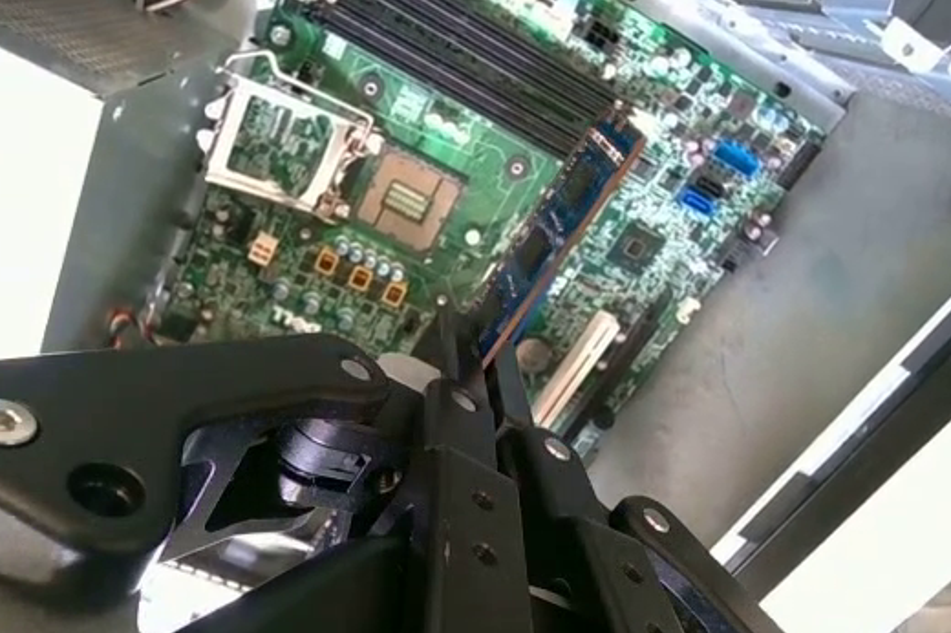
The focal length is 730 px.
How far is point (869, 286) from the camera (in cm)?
27.5
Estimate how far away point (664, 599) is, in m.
0.089
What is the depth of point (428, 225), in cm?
35.0
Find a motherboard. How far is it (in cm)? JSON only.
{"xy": [425, 92], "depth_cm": 32.1}
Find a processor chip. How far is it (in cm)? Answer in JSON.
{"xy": [408, 200], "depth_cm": 34.5}
